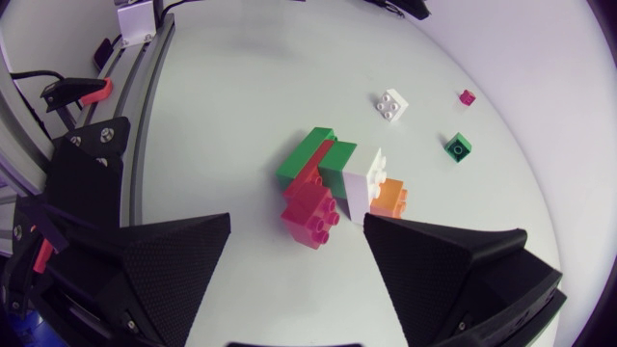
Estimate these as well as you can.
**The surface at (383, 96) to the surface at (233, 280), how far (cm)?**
Around 26.6 cm.

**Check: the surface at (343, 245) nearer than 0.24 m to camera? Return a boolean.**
True

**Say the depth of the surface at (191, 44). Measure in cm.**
Around 28.5 cm.

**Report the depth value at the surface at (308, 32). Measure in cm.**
Around 37.8 cm.

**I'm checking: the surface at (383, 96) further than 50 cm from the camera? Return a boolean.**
False

